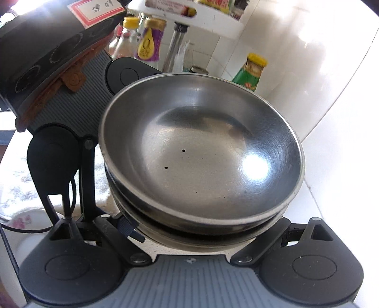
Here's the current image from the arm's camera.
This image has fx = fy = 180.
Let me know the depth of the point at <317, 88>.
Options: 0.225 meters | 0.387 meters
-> 0.225 meters
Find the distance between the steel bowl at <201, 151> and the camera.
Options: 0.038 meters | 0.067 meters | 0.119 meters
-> 0.119 meters
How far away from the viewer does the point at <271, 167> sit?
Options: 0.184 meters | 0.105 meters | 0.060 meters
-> 0.105 meters
